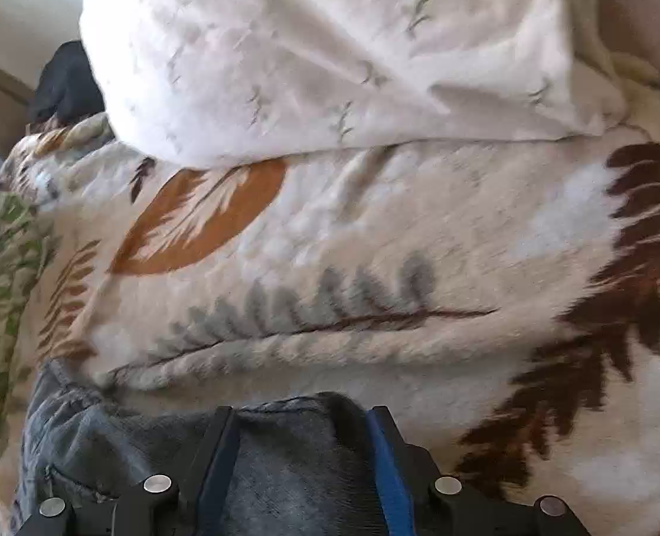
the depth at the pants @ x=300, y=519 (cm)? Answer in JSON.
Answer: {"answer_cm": 9.4}
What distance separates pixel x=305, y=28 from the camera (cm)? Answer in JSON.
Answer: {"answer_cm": 13.8}
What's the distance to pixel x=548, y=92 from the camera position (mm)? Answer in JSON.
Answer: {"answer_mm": 104}
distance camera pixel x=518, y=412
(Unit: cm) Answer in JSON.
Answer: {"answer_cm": 11.0}
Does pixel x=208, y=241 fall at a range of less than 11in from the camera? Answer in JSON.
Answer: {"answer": true}
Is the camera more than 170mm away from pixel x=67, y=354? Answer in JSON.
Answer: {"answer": true}
